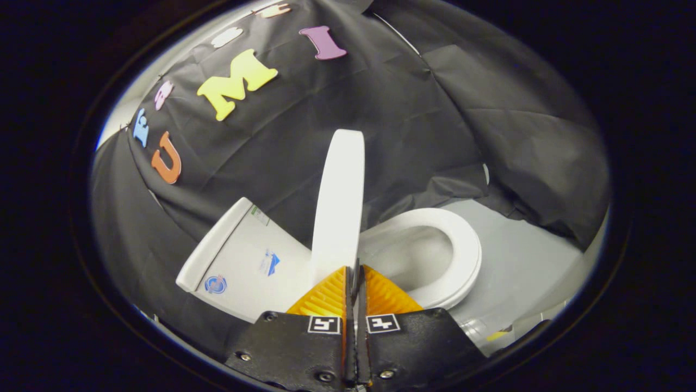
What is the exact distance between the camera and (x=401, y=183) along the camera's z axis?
41.80 inches

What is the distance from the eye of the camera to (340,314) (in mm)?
77

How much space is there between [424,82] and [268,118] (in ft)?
2.71

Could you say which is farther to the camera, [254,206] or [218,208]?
[218,208]

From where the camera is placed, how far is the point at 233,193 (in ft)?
2.82

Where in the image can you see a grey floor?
(522, 261)

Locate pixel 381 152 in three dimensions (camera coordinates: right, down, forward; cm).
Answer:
(15.8, -29.3, 93.5)

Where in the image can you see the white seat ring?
(465, 256)

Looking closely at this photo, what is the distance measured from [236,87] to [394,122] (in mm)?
880

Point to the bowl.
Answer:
(412, 256)

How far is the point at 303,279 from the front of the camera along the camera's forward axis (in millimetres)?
469

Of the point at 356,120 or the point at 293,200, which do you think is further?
the point at 293,200

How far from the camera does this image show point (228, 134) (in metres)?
0.68

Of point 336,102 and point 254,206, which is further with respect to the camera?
point 336,102

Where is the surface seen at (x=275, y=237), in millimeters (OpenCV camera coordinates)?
(-244, 142, 502)

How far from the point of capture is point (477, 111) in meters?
0.52

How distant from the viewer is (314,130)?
80.4cm

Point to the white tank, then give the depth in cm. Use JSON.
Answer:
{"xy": [245, 261], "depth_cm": 34.2}

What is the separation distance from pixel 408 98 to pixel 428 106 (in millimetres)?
118

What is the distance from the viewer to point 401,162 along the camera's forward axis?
98.1 cm

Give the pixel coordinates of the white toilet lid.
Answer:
(339, 201)

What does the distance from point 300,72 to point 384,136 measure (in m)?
0.60
